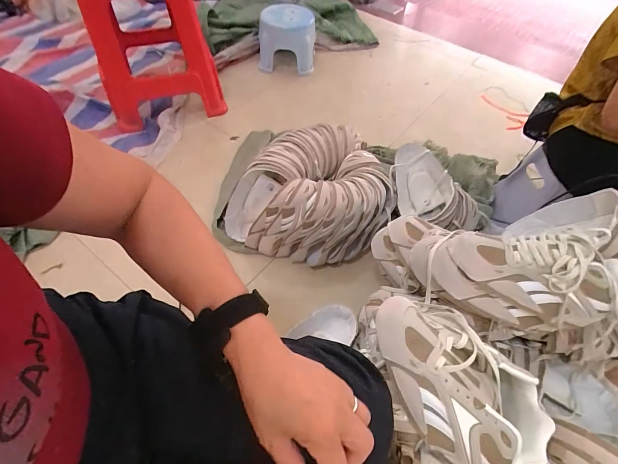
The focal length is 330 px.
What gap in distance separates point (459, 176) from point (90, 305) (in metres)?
0.988

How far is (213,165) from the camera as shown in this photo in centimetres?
113.5

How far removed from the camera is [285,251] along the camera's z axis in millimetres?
873

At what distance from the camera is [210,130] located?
1.120 meters

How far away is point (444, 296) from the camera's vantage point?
542 millimetres

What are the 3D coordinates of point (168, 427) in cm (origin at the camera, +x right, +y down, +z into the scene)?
(-13.8, 19.2, 32.2)

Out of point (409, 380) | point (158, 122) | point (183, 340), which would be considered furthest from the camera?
point (158, 122)

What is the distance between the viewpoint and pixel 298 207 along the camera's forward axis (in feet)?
2.532

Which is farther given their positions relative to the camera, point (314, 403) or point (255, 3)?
point (255, 3)

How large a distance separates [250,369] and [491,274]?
1.280 ft

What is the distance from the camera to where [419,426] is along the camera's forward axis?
40.0 centimetres

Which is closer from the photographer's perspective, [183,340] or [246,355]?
[246,355]

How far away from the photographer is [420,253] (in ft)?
1.836

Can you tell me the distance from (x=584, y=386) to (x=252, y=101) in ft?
4.823

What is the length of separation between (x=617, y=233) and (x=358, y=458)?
0.526 metres

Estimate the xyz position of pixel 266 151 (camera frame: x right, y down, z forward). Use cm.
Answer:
(-11.1, -21.1, 85.3)

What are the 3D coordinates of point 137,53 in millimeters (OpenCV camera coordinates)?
(-663, -688, 1257)

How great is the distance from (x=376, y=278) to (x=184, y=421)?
0.617 metres

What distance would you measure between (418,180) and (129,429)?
84.6cm

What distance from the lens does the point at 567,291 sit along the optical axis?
43.9 cm

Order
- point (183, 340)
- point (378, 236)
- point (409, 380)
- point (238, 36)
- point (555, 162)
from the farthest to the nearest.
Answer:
1. point (238, 36)
2. point (555, 162)
3. point (378, 236)
4. point (409, 380)
5. point (183, 340)

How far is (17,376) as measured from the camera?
0.169 m

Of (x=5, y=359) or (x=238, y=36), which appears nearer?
(x=5, y=359)
